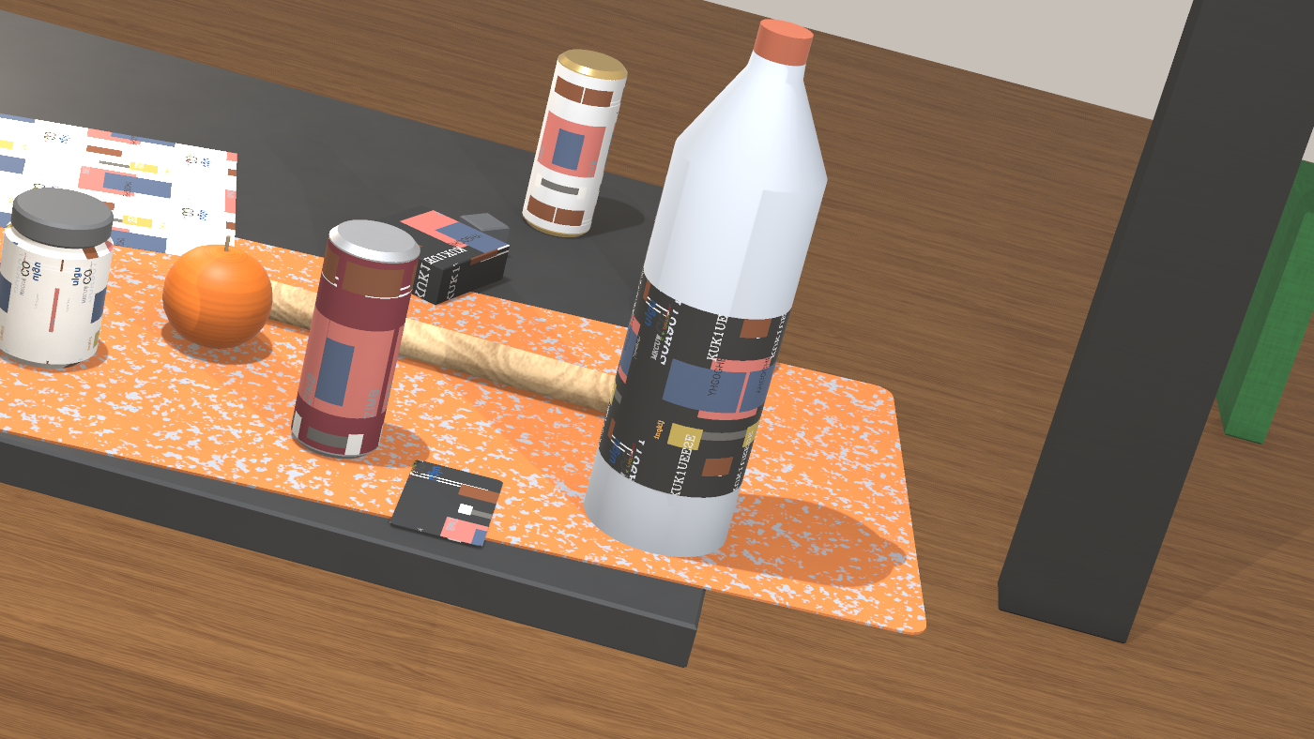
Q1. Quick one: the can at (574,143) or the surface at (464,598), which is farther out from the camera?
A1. Looks like the can at (574,143).

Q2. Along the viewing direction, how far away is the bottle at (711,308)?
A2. Estimated at 1.38 m.

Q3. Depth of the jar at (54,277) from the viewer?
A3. I'd estimate 1.44 m.

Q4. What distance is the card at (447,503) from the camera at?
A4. It's 1.43 m away.

